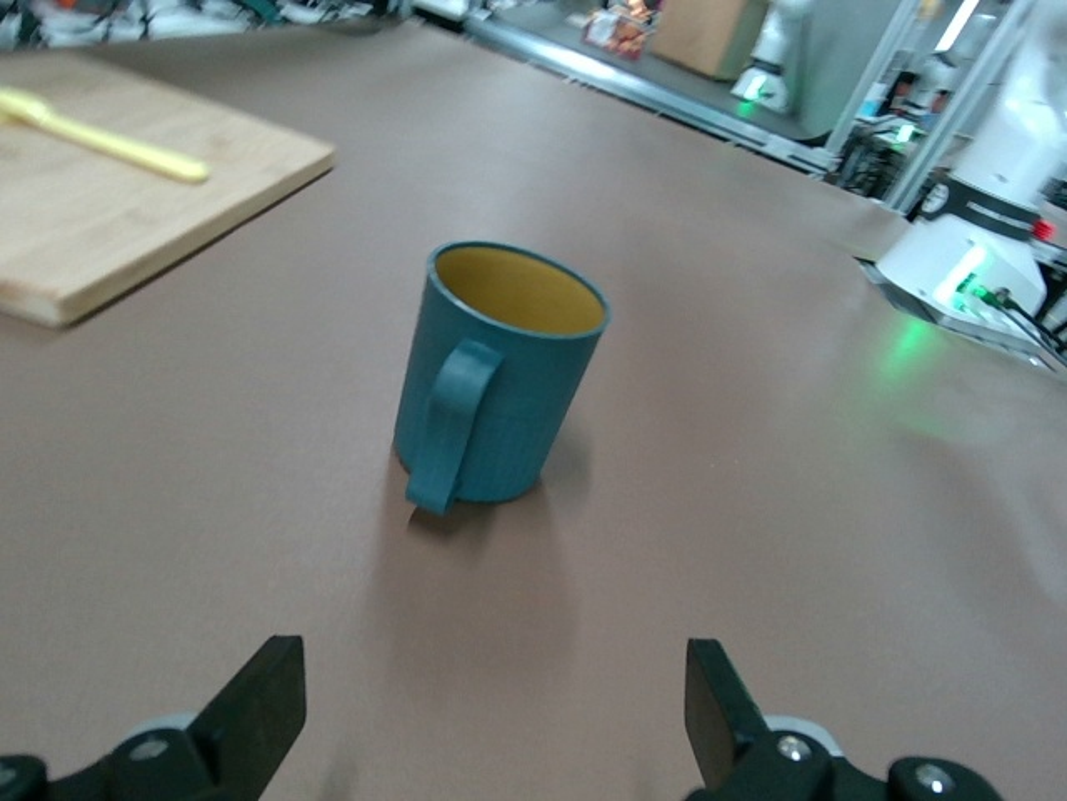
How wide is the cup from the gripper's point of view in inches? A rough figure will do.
3 in
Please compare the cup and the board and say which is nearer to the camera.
the cup
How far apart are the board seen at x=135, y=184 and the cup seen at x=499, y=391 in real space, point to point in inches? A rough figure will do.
12 in
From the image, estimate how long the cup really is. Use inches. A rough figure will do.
5 in
